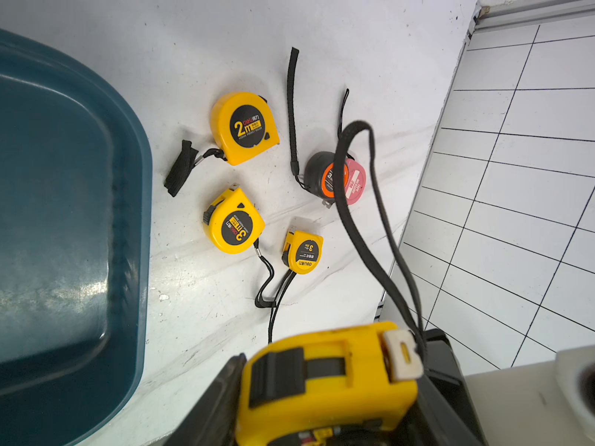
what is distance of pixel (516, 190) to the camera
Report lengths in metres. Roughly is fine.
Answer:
0.47
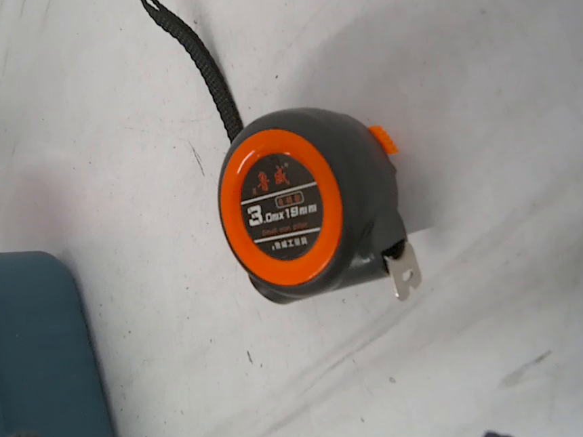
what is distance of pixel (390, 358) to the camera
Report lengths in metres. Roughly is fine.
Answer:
0.16
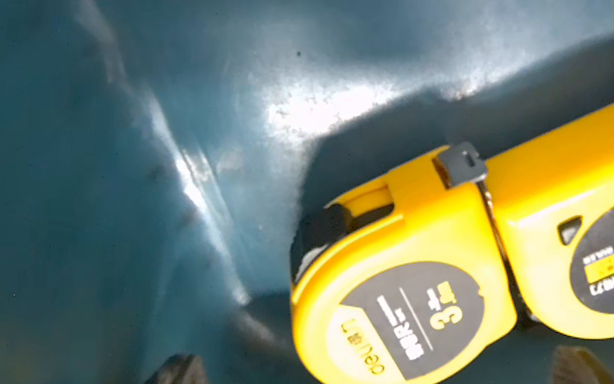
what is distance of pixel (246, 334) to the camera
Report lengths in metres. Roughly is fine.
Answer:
0.15
